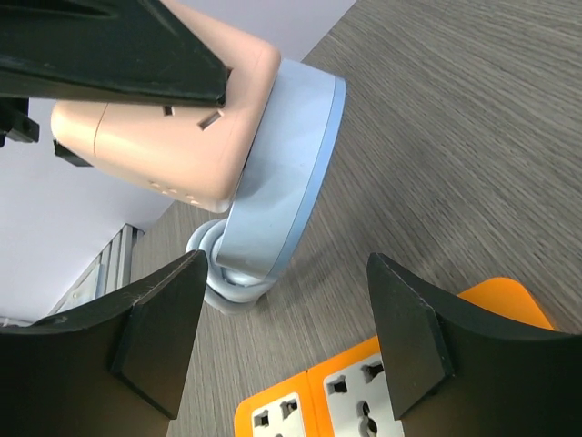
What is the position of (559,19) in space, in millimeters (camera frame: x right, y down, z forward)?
(146, -108, 192)

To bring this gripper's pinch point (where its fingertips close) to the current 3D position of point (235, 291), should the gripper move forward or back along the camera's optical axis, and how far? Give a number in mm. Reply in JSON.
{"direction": "forward", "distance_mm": 48}

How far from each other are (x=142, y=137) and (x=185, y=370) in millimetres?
78

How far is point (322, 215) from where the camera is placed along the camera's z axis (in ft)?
0.839

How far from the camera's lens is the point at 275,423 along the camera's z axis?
17.3 cm

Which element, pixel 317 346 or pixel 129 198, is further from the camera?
pixel 129 198

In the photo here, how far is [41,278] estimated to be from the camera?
561 mm

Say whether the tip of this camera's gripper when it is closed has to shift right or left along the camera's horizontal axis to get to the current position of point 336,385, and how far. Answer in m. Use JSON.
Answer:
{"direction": "right", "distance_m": 0.023}

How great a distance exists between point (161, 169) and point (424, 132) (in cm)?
17.3

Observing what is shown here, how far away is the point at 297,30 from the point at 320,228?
265 millimetres

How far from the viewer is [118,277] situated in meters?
0.467

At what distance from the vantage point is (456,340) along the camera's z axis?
0.225 feet

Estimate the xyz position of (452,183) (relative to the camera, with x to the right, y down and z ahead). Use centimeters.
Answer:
(8.8, -1.9, 19.5)

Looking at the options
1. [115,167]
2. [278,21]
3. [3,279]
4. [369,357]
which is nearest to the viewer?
[115,167]

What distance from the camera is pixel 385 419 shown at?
0.138m

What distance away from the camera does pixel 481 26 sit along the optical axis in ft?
0.746

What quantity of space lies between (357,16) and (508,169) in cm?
23.4

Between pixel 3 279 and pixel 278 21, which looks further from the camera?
pixel 3 279

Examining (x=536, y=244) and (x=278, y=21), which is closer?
(x=536, y=244)

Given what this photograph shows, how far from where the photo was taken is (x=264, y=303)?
10.20 inches

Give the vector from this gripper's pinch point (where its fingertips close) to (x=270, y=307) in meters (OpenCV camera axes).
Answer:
(-0.013, 0.045, 0.104)

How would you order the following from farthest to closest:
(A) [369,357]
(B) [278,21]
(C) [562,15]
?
(B) [278,21] → (C) [562,15] → (A) [369,357]

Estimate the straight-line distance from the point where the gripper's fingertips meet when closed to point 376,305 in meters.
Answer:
0.041

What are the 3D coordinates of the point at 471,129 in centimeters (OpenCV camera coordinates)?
(10.2, -5.0, 20.1)

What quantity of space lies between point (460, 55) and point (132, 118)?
0.703ft

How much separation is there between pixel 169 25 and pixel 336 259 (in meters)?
0.165

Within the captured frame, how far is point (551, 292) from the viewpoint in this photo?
0.474 ft
